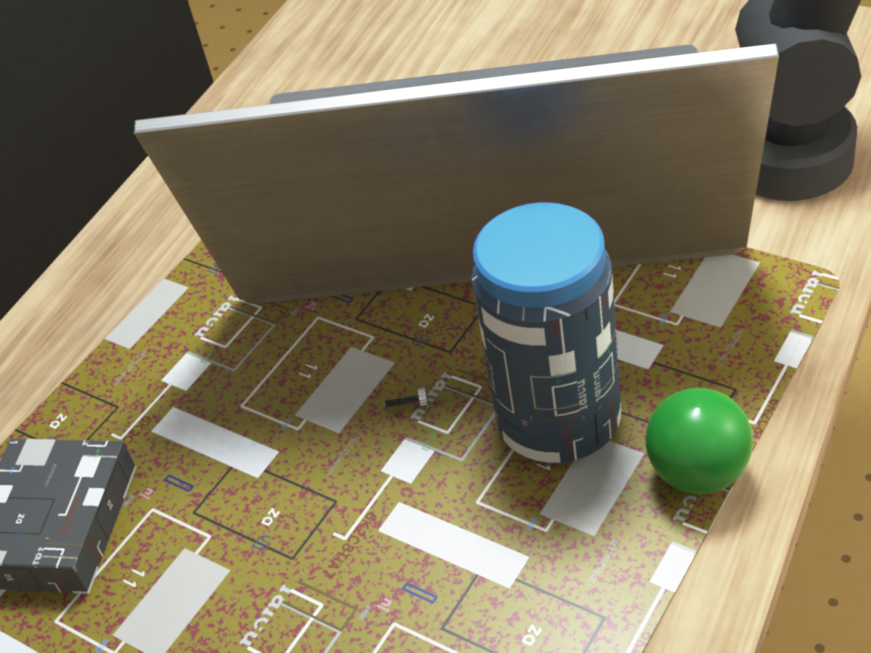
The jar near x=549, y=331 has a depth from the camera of 66 cm.
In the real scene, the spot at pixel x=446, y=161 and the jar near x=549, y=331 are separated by 12 cm, point to point.
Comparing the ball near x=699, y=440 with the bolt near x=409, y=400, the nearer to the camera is the ball.
